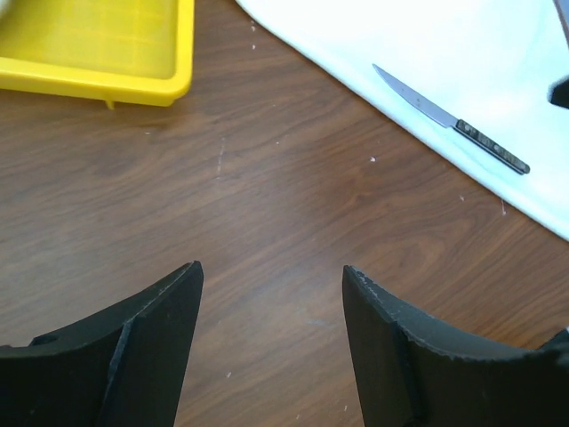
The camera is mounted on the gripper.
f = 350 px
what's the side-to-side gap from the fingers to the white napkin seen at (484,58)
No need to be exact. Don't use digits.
right twenty-five centimetres
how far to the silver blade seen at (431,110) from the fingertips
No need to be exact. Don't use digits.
thirty-three centimetres
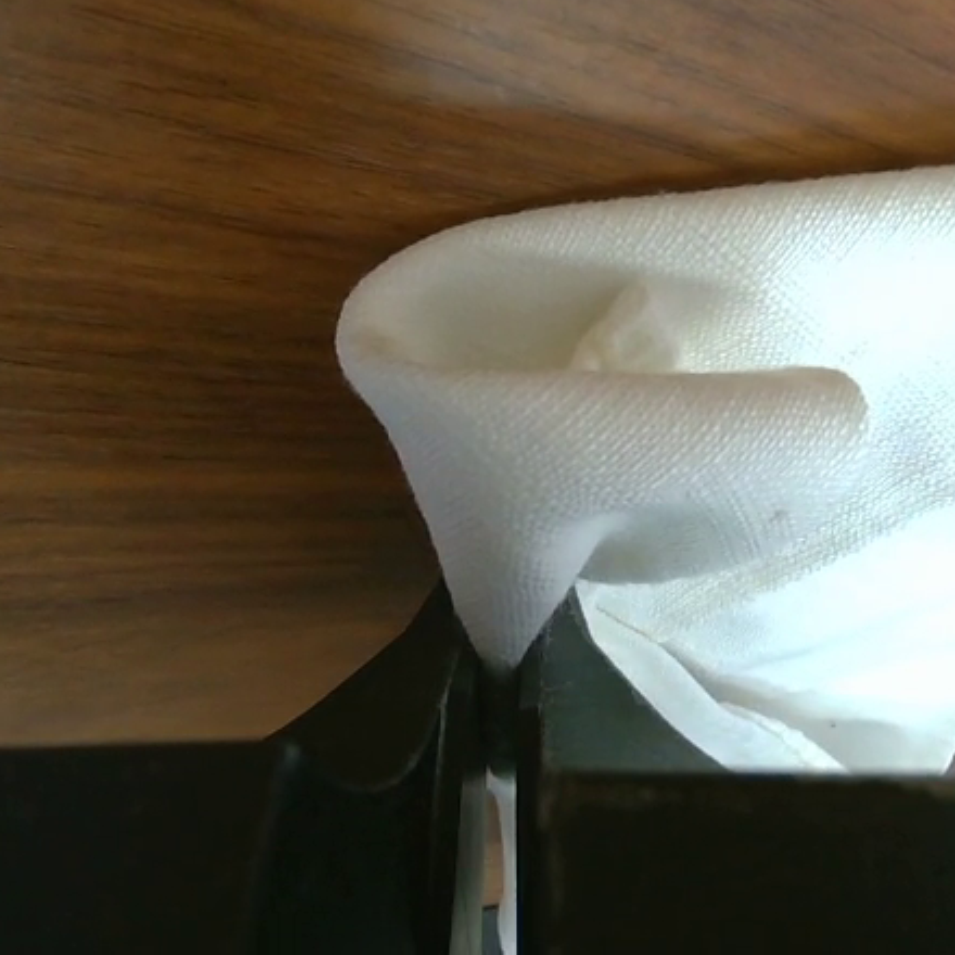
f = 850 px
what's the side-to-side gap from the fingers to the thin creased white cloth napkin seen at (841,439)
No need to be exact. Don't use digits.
right four centimetres
